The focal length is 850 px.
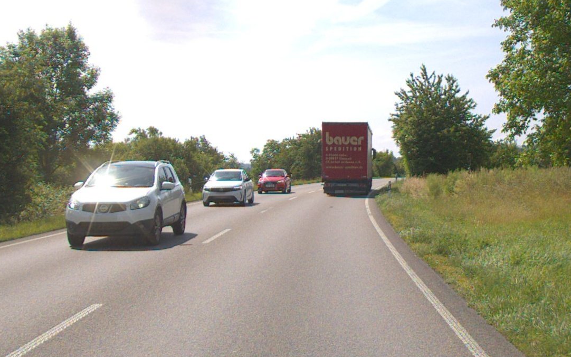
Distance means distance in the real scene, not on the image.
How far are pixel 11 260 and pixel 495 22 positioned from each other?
72.2 ft

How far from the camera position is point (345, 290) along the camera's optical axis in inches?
423

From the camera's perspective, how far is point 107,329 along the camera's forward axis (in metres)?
8.21

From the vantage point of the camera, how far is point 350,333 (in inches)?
317

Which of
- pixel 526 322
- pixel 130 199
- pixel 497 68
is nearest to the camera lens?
pixel 526 322

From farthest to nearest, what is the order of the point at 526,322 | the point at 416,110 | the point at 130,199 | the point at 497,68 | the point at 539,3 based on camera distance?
the point at 416,110, the point at 497,68, the point at 539,3, the point at 130,199, the point at 526,322

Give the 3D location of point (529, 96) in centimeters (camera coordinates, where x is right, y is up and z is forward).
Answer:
(729, 234, 2514)

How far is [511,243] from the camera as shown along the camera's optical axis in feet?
49.7

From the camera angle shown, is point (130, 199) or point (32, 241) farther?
point (32, 241)

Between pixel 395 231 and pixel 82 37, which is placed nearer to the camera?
pixel 395 231

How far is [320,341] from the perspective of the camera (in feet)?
25.1

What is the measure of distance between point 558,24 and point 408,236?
10.9 m

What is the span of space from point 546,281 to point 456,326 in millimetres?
2669

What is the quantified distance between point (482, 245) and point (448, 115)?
178 ft

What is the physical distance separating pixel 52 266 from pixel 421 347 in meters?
8.00

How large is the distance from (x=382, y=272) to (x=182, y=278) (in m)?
2.98

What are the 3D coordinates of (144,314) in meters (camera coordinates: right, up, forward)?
(-1.50, -1.38, 9.19)

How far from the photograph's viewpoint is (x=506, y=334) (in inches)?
315

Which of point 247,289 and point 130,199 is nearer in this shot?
point 247,289

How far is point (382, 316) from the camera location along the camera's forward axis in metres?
8.96

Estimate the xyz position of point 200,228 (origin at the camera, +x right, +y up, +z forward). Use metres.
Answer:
(-2.15, -1.22, 21.82)

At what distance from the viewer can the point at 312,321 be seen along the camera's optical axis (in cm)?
866

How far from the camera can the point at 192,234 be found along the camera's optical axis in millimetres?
19874
